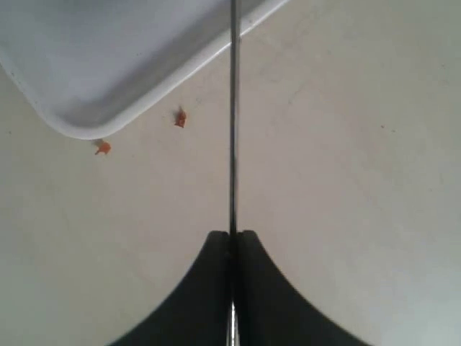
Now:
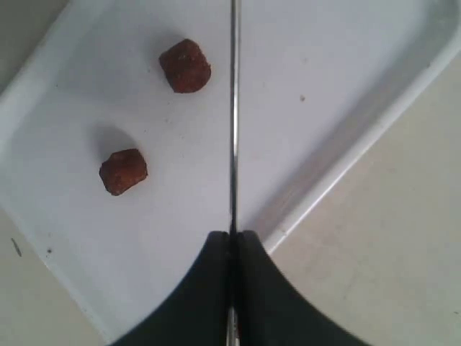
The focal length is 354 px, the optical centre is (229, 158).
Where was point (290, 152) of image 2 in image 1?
out of view
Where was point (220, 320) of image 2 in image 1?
on the gripper
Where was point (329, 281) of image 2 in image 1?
[280, 85]
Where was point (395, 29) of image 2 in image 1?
out of view
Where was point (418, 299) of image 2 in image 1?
[355, 111]
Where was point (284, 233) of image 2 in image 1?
[250, 25]
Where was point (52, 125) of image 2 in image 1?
out of view
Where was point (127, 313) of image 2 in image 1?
[62, 89]
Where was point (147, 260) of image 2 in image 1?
[90, 35]
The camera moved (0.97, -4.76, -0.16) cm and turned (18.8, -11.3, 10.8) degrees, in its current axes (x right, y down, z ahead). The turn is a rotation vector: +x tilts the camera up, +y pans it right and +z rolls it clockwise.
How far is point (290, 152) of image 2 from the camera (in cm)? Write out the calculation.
Same point in image 1: out of view, so can't triangulate
Depth ≈ 18.8 cm
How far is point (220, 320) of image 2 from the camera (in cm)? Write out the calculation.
Same point in image 1: it moves with the camera, so can't triangulate
Depth ≈ 6.8 cm
